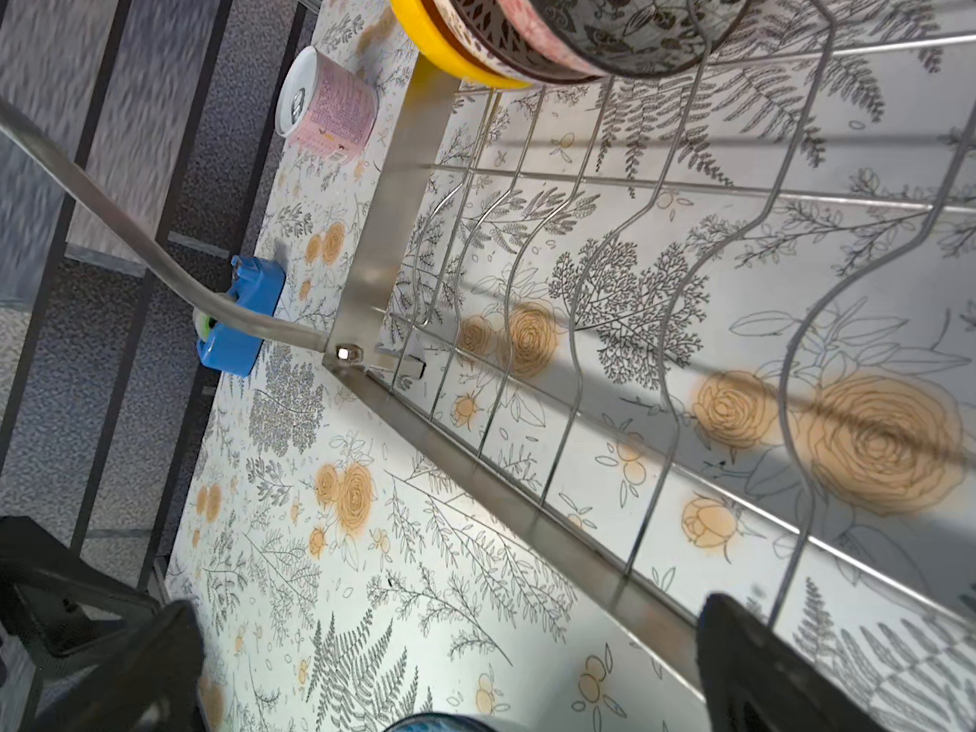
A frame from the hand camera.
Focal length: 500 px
<question>Find the offset of the yellow bowl at (407,12) from the fingertip point, expressed in the gripper frame. No need to be exact.</question>
<answer>18 mm left, 108 mm up and 181 mm forward to reach the yellow bowl at (407,12).</answer>
